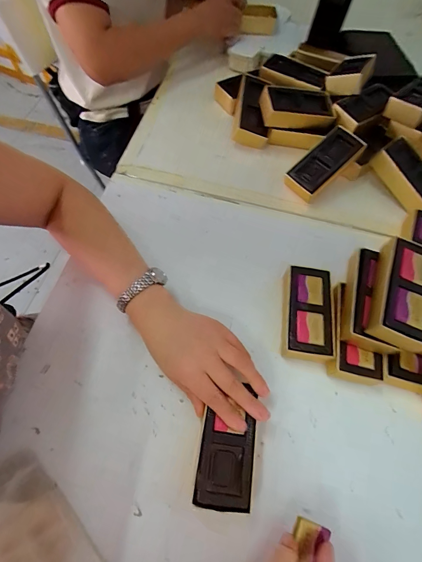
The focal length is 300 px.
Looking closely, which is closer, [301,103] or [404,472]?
[404,472]

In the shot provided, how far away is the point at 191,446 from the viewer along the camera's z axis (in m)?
0.32

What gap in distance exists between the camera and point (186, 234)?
0.45 meters

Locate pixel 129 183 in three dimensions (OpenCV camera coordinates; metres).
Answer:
(-0.129, -0.156, 0.483)

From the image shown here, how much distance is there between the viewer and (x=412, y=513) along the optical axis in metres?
0.31

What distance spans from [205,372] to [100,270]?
17.2 centimetres

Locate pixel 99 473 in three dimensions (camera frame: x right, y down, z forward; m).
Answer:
(-0.112, 0.193, 0.306)

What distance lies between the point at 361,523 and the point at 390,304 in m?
0.22

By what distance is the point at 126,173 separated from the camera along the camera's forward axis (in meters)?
0.49

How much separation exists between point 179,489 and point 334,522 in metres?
0.16

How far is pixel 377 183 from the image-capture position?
0.51 m

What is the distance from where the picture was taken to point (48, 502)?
0.952ft

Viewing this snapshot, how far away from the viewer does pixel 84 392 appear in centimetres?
34.2

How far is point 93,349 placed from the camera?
1.178 feet

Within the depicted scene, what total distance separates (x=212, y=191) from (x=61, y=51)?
544 millimetres

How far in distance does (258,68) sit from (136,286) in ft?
1.69

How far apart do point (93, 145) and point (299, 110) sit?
583mm

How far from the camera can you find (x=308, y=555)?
261 mm

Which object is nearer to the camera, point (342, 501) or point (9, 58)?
point (342, 501)

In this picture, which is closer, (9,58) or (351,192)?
(351,192)

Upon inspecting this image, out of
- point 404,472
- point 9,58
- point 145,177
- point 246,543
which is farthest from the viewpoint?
point 9,58

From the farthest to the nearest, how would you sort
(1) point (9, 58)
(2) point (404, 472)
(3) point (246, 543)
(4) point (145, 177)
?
(1) point (9, 58) → (4) point (145, 177) → (2) point (404, 472) → (3) point (246, 543)

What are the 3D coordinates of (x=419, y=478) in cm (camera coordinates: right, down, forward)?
(22.0, 20.8, 32.1)
